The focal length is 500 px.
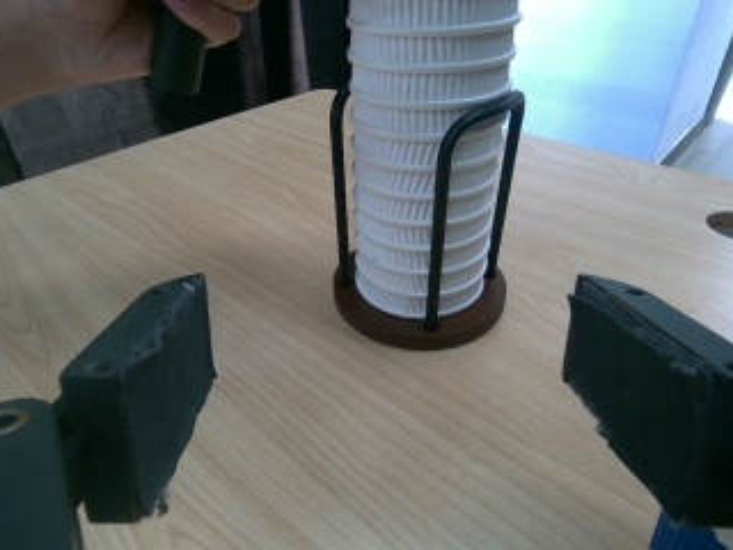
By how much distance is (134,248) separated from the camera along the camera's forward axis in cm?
37.6

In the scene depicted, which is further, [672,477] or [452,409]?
[452,409]

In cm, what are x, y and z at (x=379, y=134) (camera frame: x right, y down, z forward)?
(0.5, -6.4, 22.6)

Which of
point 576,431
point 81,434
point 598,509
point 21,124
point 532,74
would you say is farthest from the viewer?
point 532,74

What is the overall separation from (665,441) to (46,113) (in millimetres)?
1354

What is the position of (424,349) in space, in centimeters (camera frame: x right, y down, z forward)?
(3.2, 4.1, 27.9)

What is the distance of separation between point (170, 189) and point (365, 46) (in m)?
0.307

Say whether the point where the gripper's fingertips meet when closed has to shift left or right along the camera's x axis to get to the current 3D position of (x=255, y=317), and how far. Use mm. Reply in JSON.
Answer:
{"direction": "left", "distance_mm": 73}

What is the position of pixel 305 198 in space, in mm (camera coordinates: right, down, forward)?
(-54, -68, 438)

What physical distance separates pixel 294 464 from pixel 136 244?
0.244 meters

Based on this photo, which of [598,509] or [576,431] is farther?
[576,431]

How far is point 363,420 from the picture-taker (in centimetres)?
24.2

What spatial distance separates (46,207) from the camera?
43.9 cm

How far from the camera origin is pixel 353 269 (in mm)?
309

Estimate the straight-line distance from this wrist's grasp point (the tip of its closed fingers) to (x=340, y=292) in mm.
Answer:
194

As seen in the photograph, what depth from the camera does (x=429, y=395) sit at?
25.4 cm

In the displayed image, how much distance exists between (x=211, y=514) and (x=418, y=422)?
0.100 meters

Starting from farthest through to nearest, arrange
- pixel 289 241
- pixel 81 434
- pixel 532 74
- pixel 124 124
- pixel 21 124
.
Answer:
pixel 532 74 → pixel 124 124 → pixel 21 124 → pixel 289 241 → pixel 81 434

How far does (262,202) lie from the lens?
432 millimetres

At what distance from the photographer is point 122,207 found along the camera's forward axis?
43.4cm

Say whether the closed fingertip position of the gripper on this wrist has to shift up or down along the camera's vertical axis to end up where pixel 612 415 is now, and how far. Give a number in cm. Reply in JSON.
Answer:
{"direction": "down", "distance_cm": 1.8}

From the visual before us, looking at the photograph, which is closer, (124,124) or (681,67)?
(124,124)

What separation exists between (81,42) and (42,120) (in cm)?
110.4

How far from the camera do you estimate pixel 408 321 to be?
0.280 metres

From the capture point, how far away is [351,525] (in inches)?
7.86

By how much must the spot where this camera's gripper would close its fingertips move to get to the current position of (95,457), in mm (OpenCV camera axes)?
(-39, 17, -50)

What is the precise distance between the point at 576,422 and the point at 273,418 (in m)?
0.145
